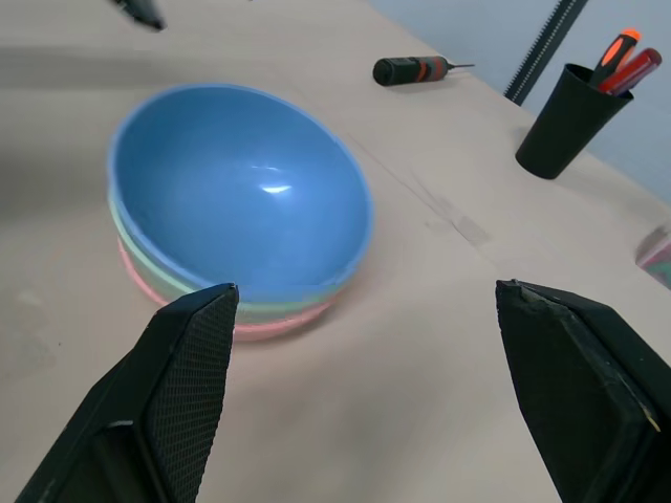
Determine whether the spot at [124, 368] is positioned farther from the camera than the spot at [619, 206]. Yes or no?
no
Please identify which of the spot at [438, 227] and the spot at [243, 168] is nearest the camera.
Closer: the spot at [243, 168]
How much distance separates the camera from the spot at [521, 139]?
Approximately 594 millimetres.
